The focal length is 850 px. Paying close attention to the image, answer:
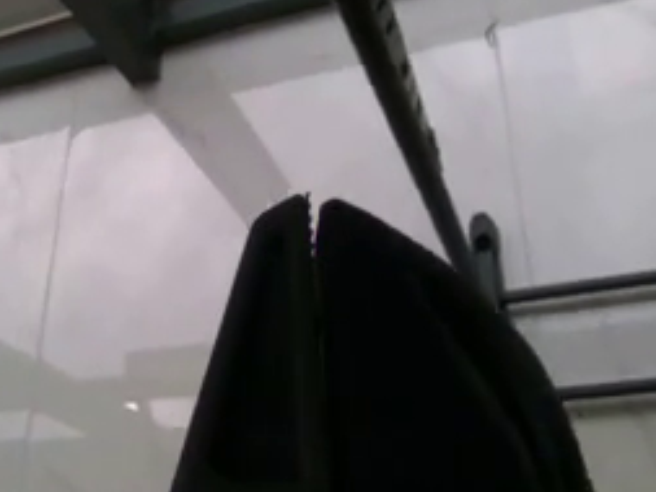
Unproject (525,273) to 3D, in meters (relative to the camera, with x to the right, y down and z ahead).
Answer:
(0.246, 0.034, 1.118)

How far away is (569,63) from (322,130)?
0.356 m

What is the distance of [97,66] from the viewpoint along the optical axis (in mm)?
1451

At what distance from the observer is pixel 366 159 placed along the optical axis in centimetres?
124.1

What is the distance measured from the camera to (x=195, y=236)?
50.53 inches

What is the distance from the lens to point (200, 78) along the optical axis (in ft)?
4.522

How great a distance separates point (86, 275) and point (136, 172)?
18.6 centimetres

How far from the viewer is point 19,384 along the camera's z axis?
1.278 meters

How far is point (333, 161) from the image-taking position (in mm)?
1256

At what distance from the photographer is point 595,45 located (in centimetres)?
119.9

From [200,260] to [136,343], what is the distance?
0.518 feet

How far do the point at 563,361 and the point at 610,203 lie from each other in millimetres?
215

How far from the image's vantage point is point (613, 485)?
1.002 metres

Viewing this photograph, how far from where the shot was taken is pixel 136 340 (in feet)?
4.102

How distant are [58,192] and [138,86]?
225mm

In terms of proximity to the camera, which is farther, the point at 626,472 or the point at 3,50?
the point at 3,50

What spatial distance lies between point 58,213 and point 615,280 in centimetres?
85.3

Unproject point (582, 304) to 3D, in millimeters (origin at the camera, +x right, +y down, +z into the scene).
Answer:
(308, 72, 1085)

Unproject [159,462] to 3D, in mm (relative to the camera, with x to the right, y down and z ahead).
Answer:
(-240, 304, 1173)
